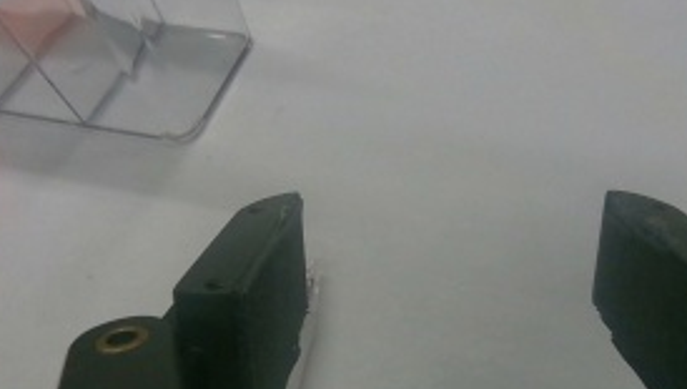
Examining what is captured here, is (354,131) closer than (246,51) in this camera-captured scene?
Yes

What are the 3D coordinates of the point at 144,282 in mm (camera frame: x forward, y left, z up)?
(172, 60, -27)

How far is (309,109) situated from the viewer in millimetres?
205

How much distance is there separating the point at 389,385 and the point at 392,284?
3.0 centimetres

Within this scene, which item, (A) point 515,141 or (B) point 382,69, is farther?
(B) point 382,69

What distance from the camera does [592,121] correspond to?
0.598 feet

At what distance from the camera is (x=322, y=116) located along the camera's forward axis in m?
0.202

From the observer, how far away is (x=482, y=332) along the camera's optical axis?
14.5 centimetres

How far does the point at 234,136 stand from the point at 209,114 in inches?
0.67

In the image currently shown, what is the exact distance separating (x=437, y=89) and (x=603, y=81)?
0.061 m

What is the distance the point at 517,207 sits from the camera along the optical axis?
0.166 meters

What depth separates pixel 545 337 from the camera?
0.141 meters

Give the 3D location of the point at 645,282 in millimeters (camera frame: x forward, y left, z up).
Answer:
(79, -47, -14)

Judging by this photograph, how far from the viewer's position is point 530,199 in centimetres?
16.7

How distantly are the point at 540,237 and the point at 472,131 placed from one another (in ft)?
0.154

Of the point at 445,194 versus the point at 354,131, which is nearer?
the point at 445,194

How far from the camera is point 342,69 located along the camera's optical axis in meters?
0.216

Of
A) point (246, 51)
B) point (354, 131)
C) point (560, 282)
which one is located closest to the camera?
point (560, 282)

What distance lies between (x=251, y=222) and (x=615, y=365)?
103mm

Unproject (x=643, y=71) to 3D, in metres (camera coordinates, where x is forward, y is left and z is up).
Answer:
(0.193, -0.111, 0.046)

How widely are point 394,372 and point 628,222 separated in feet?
0.260

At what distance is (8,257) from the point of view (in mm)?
186

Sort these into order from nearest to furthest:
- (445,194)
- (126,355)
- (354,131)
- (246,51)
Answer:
(126,355)
(445,194)
(354,131)
(246,51)
